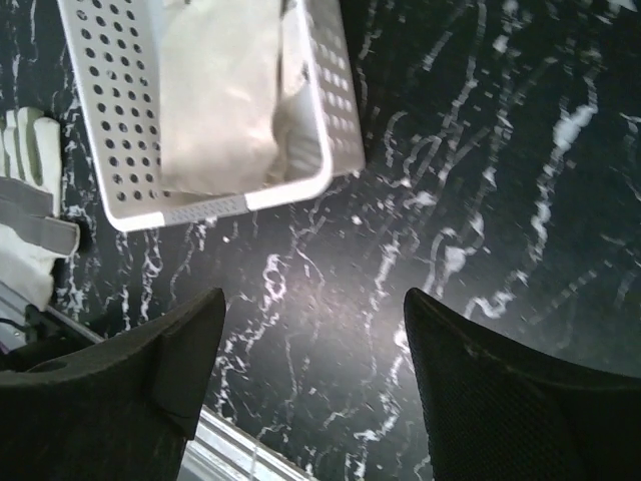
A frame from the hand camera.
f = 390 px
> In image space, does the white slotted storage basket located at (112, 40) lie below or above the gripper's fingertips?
above
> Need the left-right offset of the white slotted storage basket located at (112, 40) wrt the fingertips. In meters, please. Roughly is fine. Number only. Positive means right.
-0.18
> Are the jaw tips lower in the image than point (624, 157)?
yes
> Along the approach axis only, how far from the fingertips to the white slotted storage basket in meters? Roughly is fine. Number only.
0.27
